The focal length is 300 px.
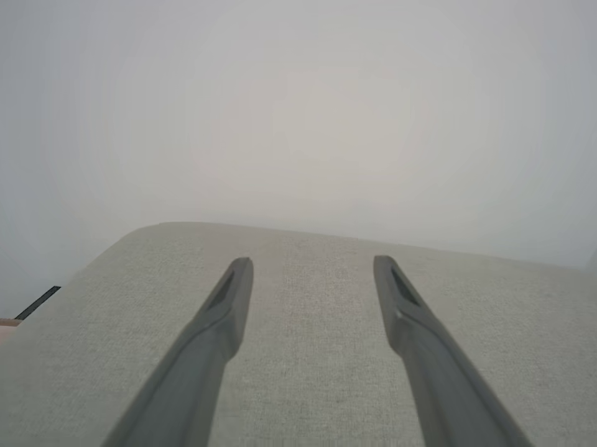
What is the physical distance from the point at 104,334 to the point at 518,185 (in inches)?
30.62

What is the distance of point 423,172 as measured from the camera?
0.640 m

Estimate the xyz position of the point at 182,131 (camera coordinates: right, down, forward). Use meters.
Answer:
(-0.238, -0.189, 0.647)

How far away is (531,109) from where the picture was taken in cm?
56.9

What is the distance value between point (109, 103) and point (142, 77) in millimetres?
94

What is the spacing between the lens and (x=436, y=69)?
553 millimetres

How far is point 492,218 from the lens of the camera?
0.673 meters

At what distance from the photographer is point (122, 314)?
1.059 feet

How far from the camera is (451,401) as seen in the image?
0.056m

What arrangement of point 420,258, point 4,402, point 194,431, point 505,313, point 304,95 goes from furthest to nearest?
1. point 304,95
2. point 420,258
3. point 505,313
4. point 4,402
5. point 194,431

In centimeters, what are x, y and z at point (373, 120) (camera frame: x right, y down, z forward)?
(14.9, -20.5, 60.5)

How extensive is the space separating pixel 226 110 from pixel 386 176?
355 millimetres

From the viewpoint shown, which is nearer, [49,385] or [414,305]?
[414,305]

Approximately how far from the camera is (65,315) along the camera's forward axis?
324 mm

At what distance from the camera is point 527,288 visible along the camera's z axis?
0.403m

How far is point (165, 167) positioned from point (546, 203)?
0.858 meters

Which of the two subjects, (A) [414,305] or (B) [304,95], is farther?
(B) [304,95]

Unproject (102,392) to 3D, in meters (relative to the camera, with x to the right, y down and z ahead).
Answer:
(-0.159, 0.136, 0.243)

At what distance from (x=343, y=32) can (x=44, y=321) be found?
60.0 cm

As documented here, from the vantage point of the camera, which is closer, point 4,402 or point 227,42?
point 4,402

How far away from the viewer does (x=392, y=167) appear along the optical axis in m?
0.642

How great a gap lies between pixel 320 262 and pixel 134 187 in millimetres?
512

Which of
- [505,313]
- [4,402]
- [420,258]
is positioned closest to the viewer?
[4,402]
